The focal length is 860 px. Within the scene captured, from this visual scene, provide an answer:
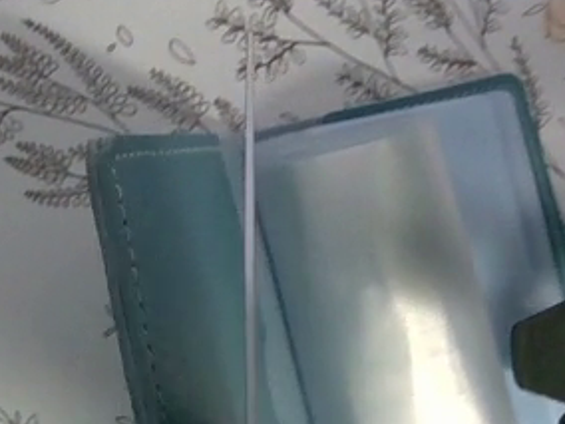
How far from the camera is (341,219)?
0.18m

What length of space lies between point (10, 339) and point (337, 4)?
0.11 metres

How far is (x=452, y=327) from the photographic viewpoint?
7.38 inches

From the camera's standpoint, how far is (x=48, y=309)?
0.560 feet

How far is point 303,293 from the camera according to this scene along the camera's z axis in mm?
178

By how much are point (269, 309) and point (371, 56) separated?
0.07m

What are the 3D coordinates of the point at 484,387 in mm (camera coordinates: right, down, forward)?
(44, 38, 189)

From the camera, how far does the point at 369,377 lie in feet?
0.59

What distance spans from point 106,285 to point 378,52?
0.09 meters

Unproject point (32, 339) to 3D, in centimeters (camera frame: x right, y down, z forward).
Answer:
(-5.0, 2.5, 16.9)

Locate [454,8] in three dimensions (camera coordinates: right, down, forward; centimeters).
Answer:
(4.4, -5.2, 22.4)

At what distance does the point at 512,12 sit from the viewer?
23.3cm

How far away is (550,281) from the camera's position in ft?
0.71

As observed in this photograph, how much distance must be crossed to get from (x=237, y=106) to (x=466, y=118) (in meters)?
0.06

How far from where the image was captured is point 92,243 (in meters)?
0.18

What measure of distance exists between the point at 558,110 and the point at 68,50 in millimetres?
133

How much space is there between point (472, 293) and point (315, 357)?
4.0 centimetres

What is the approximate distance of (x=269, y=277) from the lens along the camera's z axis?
18.0 centimetres
